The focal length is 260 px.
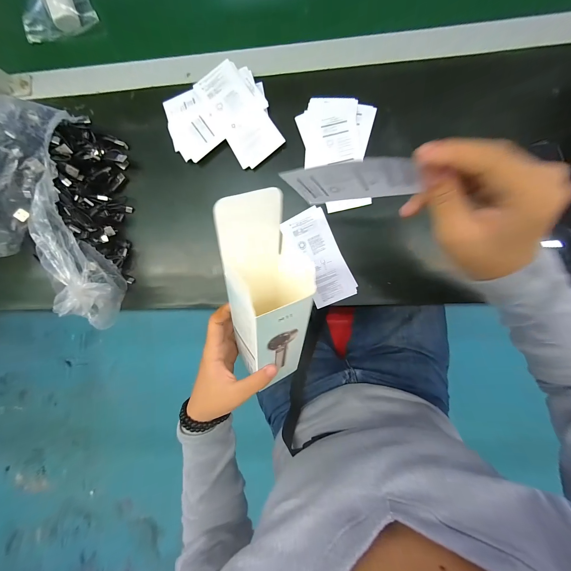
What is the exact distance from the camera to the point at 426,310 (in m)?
0.47

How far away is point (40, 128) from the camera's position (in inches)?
11.79

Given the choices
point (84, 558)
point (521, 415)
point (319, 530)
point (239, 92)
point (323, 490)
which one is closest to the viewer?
point (319, 530)

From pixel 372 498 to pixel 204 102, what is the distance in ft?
1.52

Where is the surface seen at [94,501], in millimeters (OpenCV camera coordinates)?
(-866, 978, 1159)

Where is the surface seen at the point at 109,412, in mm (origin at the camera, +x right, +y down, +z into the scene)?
(-816, 590, 1184)

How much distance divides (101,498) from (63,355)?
0.68 m

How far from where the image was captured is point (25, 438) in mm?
1188

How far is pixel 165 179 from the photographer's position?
1.155 ft

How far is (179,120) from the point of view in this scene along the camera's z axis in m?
0.34

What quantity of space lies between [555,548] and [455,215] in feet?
0.69

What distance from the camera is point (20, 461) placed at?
3.924 feet

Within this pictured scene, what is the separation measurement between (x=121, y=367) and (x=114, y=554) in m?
0.83

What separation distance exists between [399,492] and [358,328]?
1.091 ft

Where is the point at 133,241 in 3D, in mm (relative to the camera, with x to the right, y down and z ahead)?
(-215, -63, 363)

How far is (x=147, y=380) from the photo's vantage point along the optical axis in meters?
1.22

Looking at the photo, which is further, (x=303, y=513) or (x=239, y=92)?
(x=239, y=92)

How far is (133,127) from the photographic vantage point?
353 mm

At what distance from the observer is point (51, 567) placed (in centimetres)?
116.7

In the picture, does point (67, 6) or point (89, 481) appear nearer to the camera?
point (67, 6)

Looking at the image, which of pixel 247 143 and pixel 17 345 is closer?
pixel 247 143

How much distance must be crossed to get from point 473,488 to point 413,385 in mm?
238

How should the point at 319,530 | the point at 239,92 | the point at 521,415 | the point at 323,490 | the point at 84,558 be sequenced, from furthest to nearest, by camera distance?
the point at 84,558
the point at 521,415
the point at 239,92
the point at 323,490
the point at 319,530
